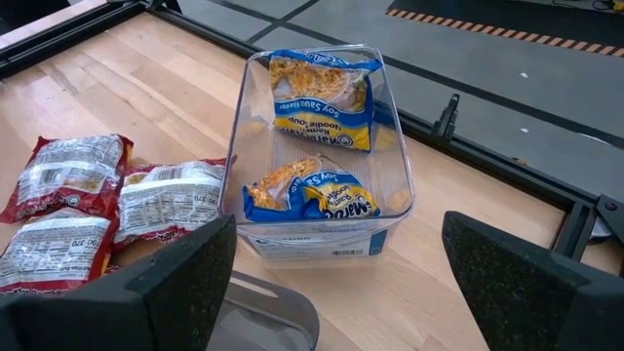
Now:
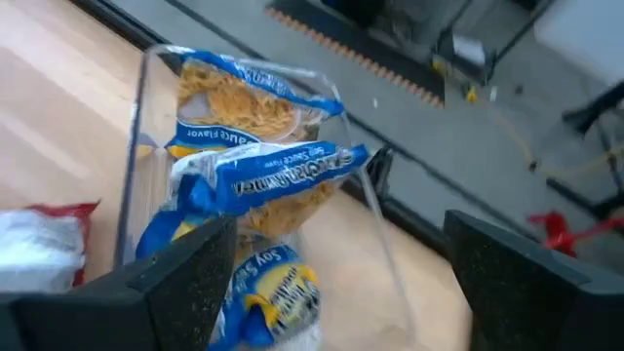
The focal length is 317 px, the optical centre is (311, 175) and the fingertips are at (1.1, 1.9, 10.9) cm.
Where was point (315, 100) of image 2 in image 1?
[358, 63]
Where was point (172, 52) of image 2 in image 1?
[263, 55]
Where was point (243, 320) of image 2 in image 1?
[303, 206]
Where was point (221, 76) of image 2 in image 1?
[294, 63]
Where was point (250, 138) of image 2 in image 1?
[317, 101]
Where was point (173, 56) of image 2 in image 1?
[264, 58]
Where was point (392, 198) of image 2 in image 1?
[456, 138]
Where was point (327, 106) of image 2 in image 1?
[367, 65]
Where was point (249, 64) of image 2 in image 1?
[314, 50]
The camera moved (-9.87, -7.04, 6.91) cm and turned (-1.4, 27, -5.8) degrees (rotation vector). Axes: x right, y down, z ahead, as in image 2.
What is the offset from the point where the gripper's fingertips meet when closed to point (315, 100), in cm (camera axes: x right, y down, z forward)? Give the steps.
Same point in image 1: (358, 63)
Lens distortion: small
Corrected for the turn = (358, 63) rotated by (1.4, -27, 5.8) degrees = (217, 48)
Parallax in x = 217 − 315 = -98 px
Pixels from centre = 217 − 311 = -94 px
Depth = (focal length × move right − pixels from centre × move ahead) ÷ parallax = (317 × (-9.87) − (-94) × 6.91) ÷ (-98) = (-3128.79 − (-649.54)) ÷ (-98) = -2479.25 ÷ (-98) = 25.3 cm
Right of the camera = (x − centre x) × depth ÷ focal length = (315 − 311) × 25.3 ÷ 317 = 0.3 cm
Down from the camera = (y − centre y) × depth ÷ focal length = (100 − 175) × 25.3 ÷ 317 = -6.0 cm
Offset = (right, down, depth) − fingertips = (0.3, -6.0, 25.3) − (1.1, 1.9, 10.9) = (-0.8, -7.9, 14.4) cm
Would closing now pinch that exact spot? no
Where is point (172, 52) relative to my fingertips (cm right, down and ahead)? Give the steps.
Same point in image 1: (263, 55)
Lens distortion: small
Corrected for the turn = (263, 55) rotated by (1.4, -27, 5.8) degrees = (100, 6)
Parallax in x = 100 − 172 = -72 px
Pixels from centre = 100 − 311 = -211 px
Depth = (focal length × move right − pixels from centre × move ahead) ÷ parallax = (317 × (-9.87) − (-211) × 6.91) ÷ (-72) = (-3128.79 − (-1458.01)) ÷ (-72) = -1670.78 ÷ (-72) = 23.2 cm
Right of the camera ≈ -10.3 cm
Down from the camera ≈ -9.1 cm
Offset = (right, down, depth) − fingertips = (-10.3, -9.1, 23.2) − (1.1, 1.9, 10.9) = (-11.4, -11.0, 12.3) cm
Would closing now pinch that exact spot? no
